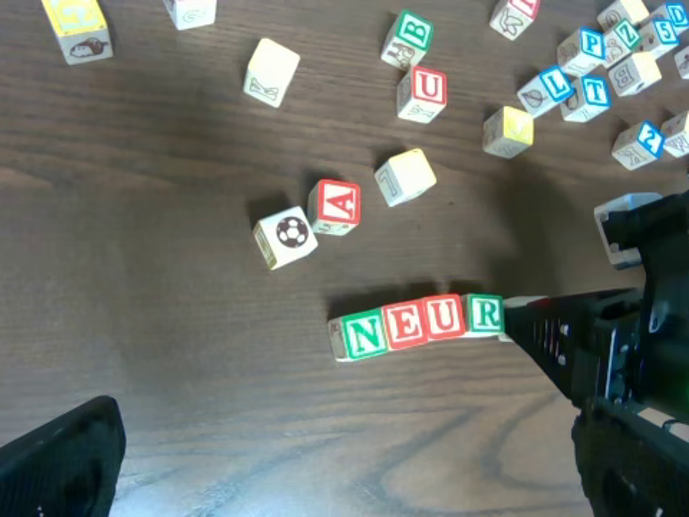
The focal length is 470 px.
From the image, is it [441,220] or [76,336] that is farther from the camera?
[441,220]

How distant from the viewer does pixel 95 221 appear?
0.294 metres

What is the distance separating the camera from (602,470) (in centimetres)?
8.3

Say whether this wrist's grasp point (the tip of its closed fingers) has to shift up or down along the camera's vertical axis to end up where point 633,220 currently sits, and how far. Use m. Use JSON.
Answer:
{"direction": "up", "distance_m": 0.055}

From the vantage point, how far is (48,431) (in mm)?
76

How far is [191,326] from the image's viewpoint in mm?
300

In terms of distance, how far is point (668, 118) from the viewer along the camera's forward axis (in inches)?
19.83

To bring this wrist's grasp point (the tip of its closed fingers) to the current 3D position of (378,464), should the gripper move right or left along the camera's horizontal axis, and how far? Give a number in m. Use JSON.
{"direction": "right", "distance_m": 0.024}

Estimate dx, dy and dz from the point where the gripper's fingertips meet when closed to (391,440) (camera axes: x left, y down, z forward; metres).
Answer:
(-0.033, 0.093, 0.231)

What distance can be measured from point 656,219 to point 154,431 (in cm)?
31.1

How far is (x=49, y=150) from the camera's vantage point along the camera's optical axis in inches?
11.60

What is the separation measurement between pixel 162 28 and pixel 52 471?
0.341 m

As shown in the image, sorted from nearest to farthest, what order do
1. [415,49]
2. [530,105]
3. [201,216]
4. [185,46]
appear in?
[201,216]
[185,46]
[415,49]
[530,105]

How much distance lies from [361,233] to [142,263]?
0.154 m

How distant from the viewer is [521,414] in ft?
1.195

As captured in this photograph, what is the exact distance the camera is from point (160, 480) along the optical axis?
275 millimetres

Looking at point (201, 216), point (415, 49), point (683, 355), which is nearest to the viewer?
point (683, 355)

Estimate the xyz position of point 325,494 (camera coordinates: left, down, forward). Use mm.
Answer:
(13, 155, 304)

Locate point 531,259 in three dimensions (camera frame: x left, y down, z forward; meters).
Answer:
(-0.161, 0.001, 0.401)

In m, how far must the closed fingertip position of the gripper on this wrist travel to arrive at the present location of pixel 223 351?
0.223

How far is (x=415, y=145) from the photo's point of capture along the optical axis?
0.387 m

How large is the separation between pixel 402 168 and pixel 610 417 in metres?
0.275

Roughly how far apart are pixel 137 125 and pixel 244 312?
0.147m

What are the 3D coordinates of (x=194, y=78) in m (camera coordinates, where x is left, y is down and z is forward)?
(0.109, -0.130, 0.337)

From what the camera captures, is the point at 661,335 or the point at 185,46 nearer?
the point at 661,335

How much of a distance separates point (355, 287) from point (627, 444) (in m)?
0.269

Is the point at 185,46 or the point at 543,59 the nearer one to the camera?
the point at 185,46
